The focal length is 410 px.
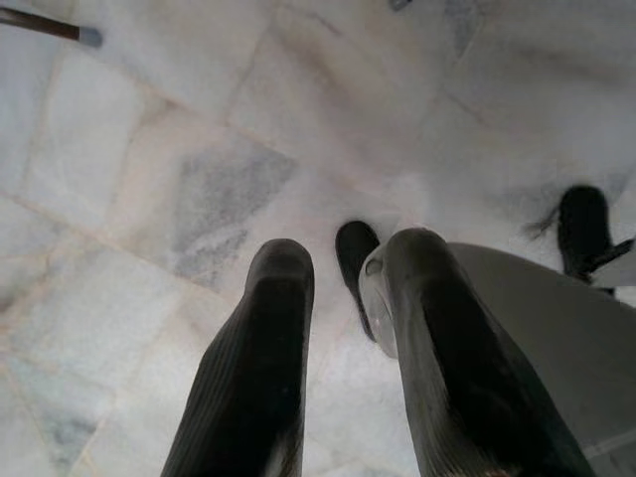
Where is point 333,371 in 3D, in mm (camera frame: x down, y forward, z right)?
(212, 643, 19)

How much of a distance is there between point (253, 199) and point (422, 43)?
0.345 m

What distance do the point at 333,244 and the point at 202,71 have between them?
33.0 centimetres

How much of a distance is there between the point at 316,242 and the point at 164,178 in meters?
0.257

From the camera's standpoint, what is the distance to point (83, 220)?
64.0 centimetres

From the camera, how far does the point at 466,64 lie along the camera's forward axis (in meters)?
0.605

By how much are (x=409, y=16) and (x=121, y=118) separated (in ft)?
1.519

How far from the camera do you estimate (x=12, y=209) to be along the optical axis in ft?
2.105

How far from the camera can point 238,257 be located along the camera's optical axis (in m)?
0.632

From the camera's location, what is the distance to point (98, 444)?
2.181 feet

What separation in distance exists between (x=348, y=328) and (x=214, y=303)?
0.215 m

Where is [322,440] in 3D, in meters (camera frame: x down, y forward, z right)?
(0.328, 0.653, 0.002)

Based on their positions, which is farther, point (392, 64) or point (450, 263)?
point (392, 64)

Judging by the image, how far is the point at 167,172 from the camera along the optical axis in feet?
2.050

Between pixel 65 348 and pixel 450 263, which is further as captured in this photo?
pixel 65 348

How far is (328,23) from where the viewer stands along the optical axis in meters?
0.604

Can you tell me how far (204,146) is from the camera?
622mm

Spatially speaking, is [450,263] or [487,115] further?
[487,115]

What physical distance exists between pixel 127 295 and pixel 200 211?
0.596 feet

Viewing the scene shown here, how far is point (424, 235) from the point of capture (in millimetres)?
95

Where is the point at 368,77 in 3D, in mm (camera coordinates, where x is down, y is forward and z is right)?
(-241, 607, 70)
